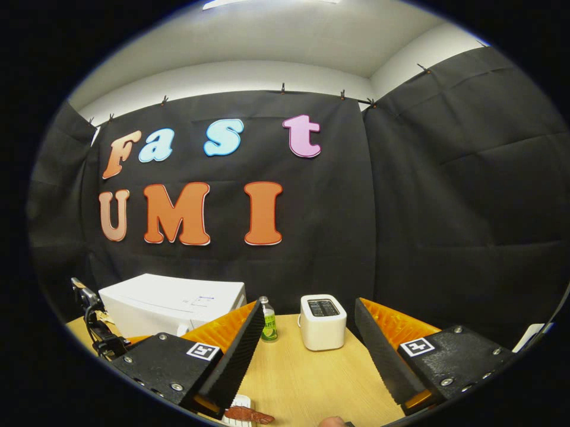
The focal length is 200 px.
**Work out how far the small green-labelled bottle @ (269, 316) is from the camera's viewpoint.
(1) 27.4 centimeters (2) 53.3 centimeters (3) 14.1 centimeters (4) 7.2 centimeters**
2

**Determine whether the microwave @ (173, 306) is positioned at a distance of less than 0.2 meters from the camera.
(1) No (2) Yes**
1

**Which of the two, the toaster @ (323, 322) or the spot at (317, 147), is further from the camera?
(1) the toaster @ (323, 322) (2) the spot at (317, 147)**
2

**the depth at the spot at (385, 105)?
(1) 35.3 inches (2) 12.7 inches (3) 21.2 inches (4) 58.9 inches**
1

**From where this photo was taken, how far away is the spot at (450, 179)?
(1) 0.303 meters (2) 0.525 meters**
2

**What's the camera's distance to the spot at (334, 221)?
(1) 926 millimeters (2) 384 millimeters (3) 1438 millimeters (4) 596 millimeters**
1

